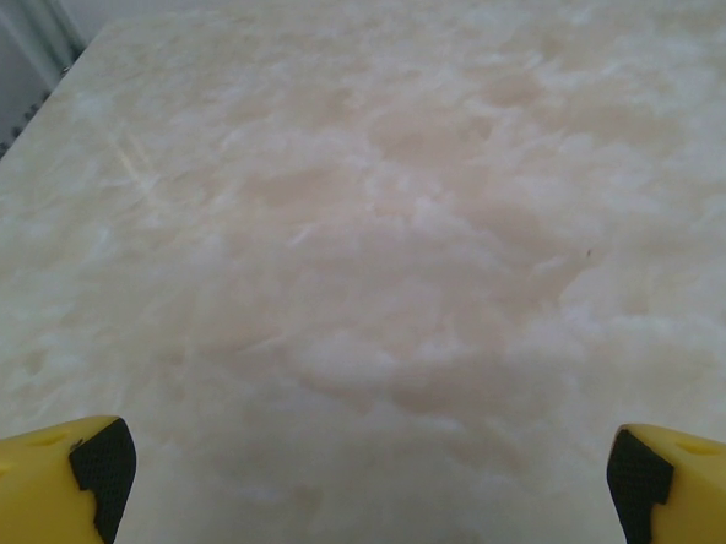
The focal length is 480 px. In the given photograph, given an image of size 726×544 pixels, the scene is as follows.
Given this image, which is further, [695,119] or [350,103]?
[350,103]

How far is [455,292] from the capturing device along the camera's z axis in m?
0.21

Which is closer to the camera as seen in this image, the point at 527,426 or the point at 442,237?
the point at 527,426

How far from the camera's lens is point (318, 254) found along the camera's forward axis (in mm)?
234

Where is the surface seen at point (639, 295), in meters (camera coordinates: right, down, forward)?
(0.112, 0.010, 0.193)

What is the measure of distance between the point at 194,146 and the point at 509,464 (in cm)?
25.9

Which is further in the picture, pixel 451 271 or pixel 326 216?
pixel 326 216

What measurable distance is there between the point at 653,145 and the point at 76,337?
30.0 centimetres

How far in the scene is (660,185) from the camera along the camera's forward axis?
22.8 centimetres

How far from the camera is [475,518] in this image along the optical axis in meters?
0.15

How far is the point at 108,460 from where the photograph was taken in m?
0.09

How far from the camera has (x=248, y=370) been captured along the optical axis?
0.657ft

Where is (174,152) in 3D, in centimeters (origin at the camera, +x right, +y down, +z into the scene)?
(-12.0, -7.6, 30.7)

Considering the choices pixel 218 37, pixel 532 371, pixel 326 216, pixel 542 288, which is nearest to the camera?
pixel 532 371

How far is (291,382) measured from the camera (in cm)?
19.3

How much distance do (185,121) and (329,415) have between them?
241 mm

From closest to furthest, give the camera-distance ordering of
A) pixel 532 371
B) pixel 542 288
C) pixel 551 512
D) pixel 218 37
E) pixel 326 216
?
pixel 551 512 < pixel 532 371 < pixel 542 288 < pixel 326 216 < pixel 218 37

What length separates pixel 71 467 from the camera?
0.08 m

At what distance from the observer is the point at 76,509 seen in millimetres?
78

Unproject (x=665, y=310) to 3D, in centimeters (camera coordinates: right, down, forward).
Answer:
(11.9, 1.5, 18.7)

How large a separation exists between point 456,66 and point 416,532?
27.8cm

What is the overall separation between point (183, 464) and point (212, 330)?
2.31 inches

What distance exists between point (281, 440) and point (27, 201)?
9.47 inches
